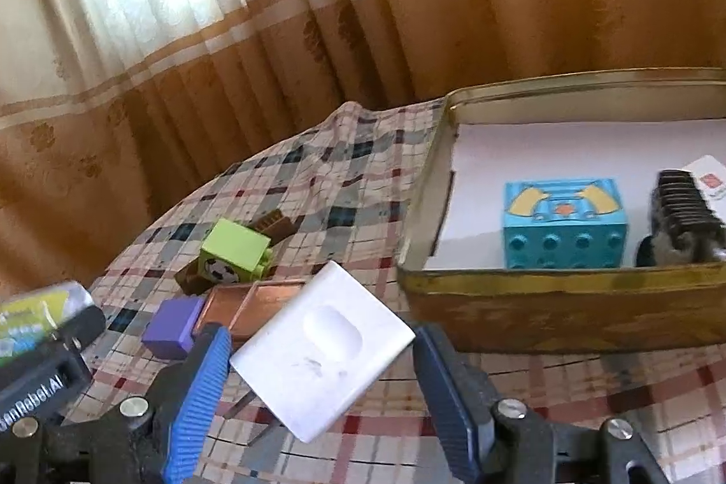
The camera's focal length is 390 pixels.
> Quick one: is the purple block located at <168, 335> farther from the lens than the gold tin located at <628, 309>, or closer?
Farther.
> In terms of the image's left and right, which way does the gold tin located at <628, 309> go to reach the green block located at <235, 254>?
Left.
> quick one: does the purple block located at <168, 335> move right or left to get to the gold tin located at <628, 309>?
Right.
